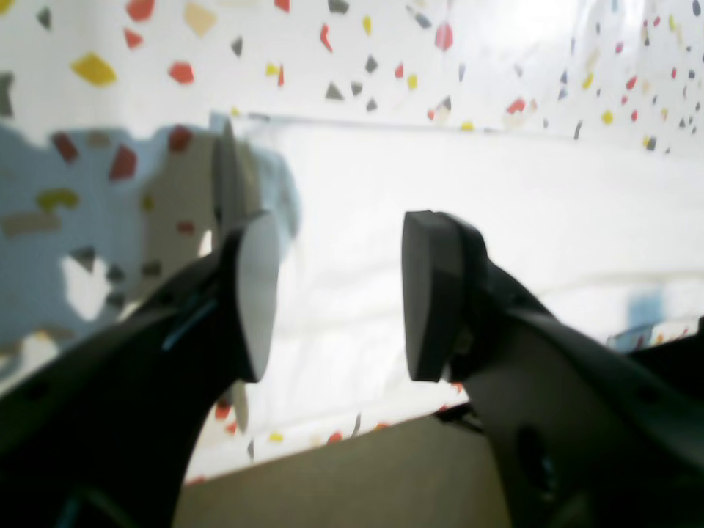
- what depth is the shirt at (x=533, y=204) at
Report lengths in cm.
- 26.3 centimetres, roughly.
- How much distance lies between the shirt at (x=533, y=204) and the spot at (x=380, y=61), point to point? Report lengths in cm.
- Roughly 13.7 centimetres.
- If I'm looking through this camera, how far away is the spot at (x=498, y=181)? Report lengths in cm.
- 24.6 centimetres, roughly.
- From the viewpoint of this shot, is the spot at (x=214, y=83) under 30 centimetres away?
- yes
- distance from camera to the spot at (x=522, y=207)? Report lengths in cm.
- Maybe 25.9 centimetres.
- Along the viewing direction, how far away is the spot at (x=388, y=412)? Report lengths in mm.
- The spot at (x=388, y=412) sits about 241 millimetres away.
